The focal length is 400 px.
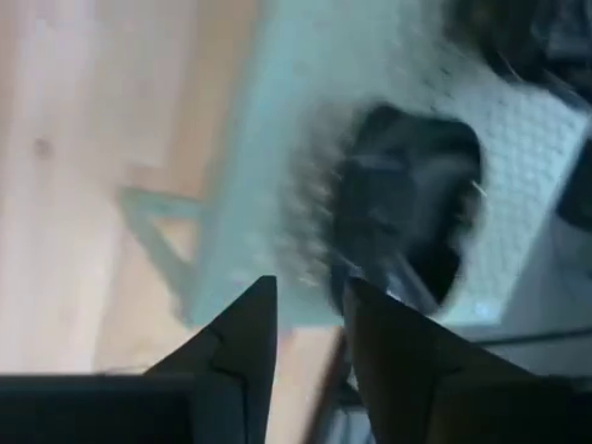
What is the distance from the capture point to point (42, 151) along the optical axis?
0.764 feet

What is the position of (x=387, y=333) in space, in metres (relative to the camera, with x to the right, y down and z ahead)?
(0.017, 0.021, 0.076)

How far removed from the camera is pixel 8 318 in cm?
24.9

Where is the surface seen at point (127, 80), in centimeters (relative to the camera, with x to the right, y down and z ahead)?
(-10.7, -8.9, 24.8)

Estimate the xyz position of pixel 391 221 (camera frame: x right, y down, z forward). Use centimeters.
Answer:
(3.9, 0.0, 16.9)

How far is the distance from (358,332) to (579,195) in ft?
8.293

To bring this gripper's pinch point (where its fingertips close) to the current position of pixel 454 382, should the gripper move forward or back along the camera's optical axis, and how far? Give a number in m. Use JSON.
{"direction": "back", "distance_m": 0.052}

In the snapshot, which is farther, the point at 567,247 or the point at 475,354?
the point at 567,247

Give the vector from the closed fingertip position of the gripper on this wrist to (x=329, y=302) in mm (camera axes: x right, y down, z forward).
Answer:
(11, 18, 77)

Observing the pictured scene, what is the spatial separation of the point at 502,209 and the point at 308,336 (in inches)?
9.28

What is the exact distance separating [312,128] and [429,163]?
5.5cm

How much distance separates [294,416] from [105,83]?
0.379 metres

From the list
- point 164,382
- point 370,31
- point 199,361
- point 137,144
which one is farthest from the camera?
point 137,144

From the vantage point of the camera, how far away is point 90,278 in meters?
0.272

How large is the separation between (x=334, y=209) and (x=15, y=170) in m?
0.193

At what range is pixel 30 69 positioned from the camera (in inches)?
8.56

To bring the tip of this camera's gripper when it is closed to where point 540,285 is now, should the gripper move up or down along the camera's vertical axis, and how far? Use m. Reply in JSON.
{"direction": "down", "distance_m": 0.370}

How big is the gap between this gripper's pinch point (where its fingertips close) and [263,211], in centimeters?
5.0

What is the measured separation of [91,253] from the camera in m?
0.267

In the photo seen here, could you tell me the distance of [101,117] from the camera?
9.67 inches

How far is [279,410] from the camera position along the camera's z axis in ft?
1.394

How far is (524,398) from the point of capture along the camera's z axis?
0.140 ft

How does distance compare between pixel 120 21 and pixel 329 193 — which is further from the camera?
pixel 120 21

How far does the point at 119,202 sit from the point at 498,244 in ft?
0.817

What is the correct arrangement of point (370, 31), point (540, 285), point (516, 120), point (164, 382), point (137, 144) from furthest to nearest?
point (540, 285), point (137, 144), point (516, 120), point (370, 31), point (164, 382)

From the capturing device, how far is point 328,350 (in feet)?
1.439
